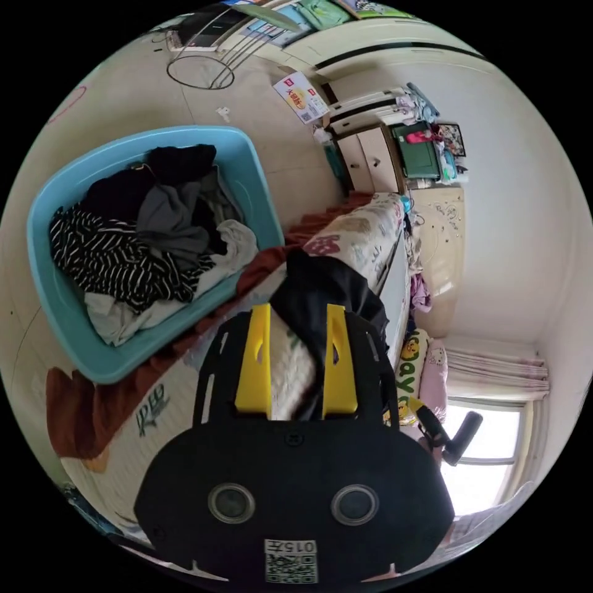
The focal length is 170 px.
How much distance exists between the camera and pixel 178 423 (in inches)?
5.70

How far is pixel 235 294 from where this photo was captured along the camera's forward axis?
0.383m

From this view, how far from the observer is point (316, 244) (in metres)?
0.429

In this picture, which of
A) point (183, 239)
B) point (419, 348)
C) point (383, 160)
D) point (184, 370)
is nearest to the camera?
point (184, 370)

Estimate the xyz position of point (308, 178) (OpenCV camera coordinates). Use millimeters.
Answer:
(74, -839, 1003)

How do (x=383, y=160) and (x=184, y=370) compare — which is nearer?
(x=184, y=370)

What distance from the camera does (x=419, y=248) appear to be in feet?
4.462

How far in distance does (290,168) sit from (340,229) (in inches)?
27.99

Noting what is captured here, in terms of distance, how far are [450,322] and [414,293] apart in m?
1.070

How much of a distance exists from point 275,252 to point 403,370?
1.724 meters

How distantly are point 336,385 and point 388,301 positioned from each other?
0.688 meters

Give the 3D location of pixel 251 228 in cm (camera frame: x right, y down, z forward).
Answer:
(-14.6, -23.6, 51.1)

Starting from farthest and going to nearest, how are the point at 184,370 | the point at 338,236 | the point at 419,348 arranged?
the point at 419,348, the point at 338,236, the point at 184,370

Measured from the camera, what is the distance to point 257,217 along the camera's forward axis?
47.6 centimetres

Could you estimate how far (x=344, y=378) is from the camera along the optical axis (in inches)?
2.81

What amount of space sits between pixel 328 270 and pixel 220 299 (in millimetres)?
240

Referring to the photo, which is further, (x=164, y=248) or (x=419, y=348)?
(x=419, y=348)

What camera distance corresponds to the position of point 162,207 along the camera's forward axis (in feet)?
0.917

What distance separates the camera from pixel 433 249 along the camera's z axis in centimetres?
156.4

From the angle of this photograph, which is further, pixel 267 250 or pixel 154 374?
pixel 267 250

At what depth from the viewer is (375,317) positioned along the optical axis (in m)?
0.456

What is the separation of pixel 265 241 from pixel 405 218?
1245mm

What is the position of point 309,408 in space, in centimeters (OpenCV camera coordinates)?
(1.9, 17.8, 25.9)
